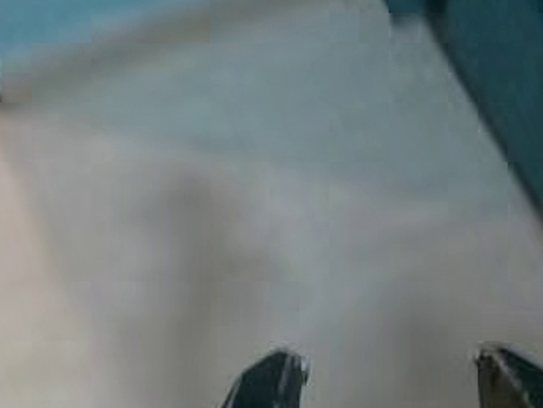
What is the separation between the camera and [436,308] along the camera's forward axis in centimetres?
76.0

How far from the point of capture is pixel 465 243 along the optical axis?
0.783 m

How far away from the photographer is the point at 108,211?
0.817m

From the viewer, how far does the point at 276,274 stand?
781 mm

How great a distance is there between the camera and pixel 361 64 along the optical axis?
862 millimetres

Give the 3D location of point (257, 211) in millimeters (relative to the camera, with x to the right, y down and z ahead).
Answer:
(-14, 8, 805)

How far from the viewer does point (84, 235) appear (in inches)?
31.90

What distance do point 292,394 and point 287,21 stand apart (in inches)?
32.50

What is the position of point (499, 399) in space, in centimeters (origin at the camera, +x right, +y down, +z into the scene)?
(3.0, 2.6, 9.6)

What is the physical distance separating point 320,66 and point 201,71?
134 millimetres

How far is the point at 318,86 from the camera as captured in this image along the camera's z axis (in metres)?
0.854

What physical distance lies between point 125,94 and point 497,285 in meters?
0.455

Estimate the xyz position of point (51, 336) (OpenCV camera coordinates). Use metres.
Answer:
(-0.222, 0.134, 0.779)

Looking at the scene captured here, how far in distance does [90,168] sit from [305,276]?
26.2 cm

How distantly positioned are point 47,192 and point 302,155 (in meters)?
0.275

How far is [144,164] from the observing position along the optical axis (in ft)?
2.727

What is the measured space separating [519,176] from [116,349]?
18.16 inches

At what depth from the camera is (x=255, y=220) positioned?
80.2 cm
